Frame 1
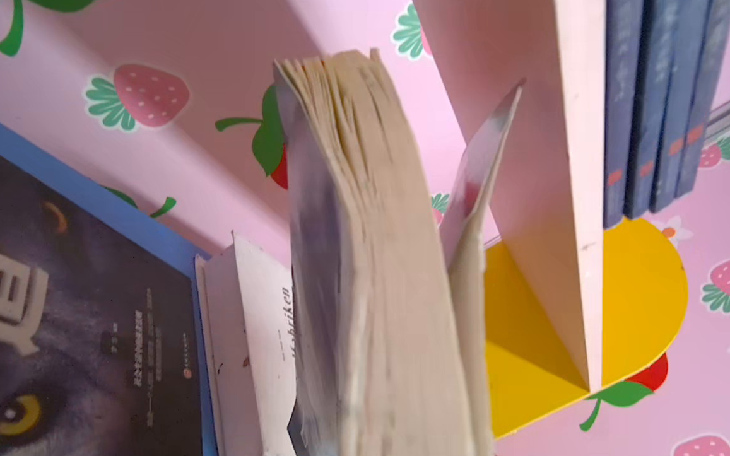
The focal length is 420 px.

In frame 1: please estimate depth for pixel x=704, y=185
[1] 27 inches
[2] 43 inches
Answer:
1
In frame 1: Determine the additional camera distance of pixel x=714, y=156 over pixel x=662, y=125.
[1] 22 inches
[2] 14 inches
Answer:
1
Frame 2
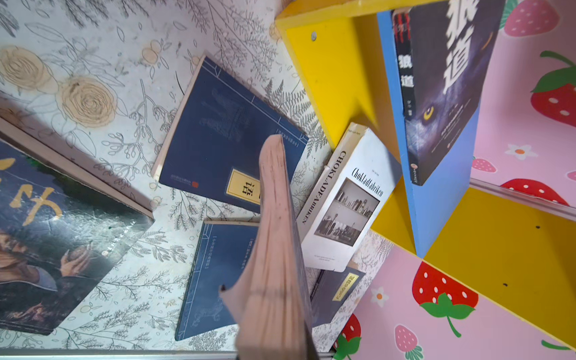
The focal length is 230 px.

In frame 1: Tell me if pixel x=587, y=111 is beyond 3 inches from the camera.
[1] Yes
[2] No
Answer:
1
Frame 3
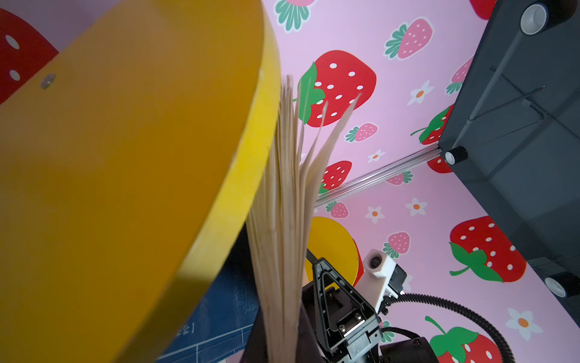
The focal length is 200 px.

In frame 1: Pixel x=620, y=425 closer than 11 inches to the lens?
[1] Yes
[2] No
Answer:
2
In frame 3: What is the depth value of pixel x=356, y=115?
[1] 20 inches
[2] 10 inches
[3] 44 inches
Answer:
1
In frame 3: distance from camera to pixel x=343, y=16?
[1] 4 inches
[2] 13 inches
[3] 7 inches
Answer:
2
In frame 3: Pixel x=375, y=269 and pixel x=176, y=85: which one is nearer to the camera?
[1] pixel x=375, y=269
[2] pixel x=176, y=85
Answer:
2
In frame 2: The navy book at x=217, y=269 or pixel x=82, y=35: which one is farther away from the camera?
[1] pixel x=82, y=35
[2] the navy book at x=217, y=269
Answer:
2
